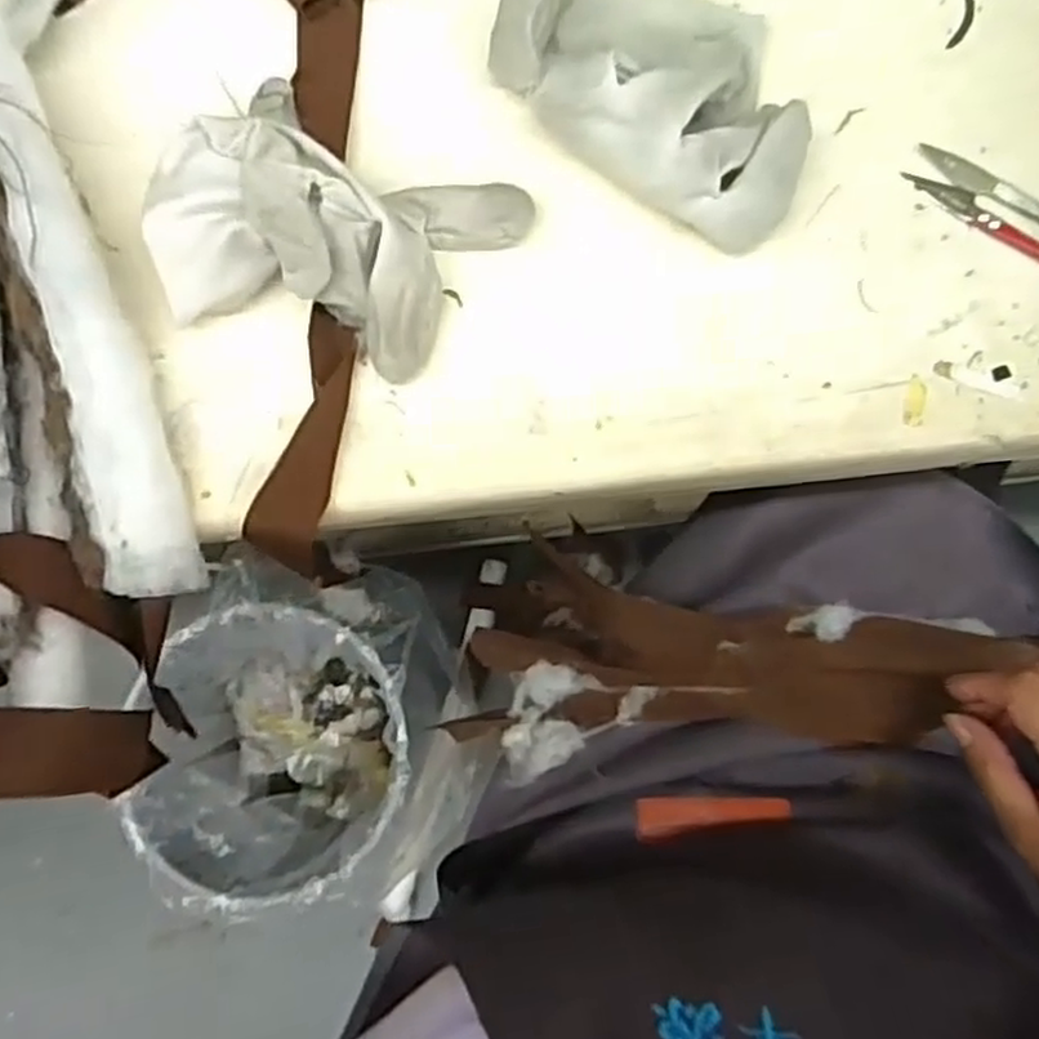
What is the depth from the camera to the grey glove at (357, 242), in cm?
34.5
